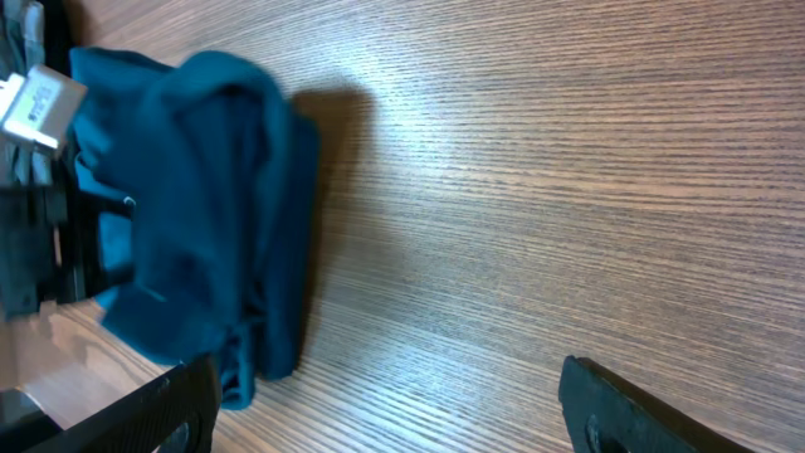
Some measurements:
Prompt: From the jaws, how far left or right is the blue cloth at (194, 139)?
[A] 4.6 inches left
[B] 4.6 inches right
Response: A

Prompt: What's the depth to the blue cloth at (194, 139)?
[A] 2.3 inches
[B] 9.0 inches
[C] 4.5 inches
[D] 17.9 inches
Response: B

Prompt: Relative to the claw's center line in the wrist camera, how far up or down is the blue cloth at (194, 139)?
[A] 0.8 inches down
[B] 0.8 inches up
Response: B

